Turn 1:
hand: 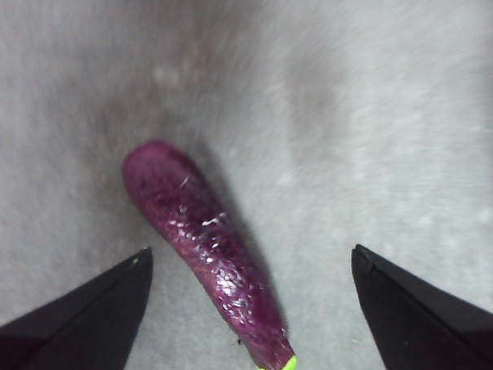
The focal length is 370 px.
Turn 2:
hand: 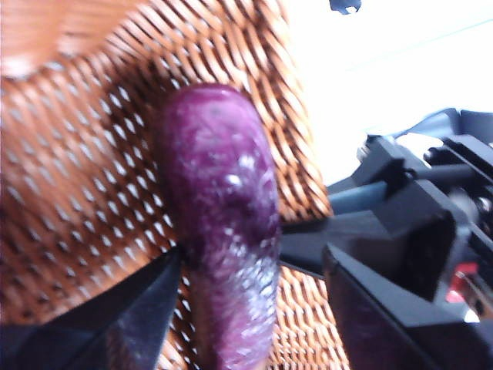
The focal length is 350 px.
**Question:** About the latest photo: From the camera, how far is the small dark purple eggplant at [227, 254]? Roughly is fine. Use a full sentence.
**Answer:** The small dark purple eggplant at [227, 254] lies at roughly 10 cm from the camera.

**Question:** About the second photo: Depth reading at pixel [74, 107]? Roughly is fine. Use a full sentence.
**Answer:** Along the camera's viewing axis, pixel [74, 107] is 13 cm out.

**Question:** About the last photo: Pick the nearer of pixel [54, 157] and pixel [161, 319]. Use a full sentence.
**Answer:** Weighing pixel [54, 157] against pixel [161, 319] for camera distance, the nearer is pixel [161, 319].

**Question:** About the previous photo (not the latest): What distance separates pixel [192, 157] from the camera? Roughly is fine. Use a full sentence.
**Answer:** Along the camera's viewing axis, pixel [192, 157] is 23 cm out.

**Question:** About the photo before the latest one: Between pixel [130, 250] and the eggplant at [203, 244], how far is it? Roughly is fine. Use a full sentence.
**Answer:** Pixel [130, 250] lies at a distance from the eggplant at [203, 244] of about 6 cm.

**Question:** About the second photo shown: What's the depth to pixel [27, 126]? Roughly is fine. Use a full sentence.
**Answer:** Along the camera's viewing axis, pixel [27, 126] is 12 cm out.

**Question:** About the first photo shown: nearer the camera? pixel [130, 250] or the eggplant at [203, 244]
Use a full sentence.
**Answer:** Of pixel [130, 250] and the eggplant at [203, 244], nearest the camera position is the eggplant at [203, 244].

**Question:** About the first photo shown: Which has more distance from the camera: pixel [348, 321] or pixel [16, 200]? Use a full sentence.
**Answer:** From the camera's viewpoint, the farther of pixel [16, 200] and pixel [348, 321] is pixel [348, 321].

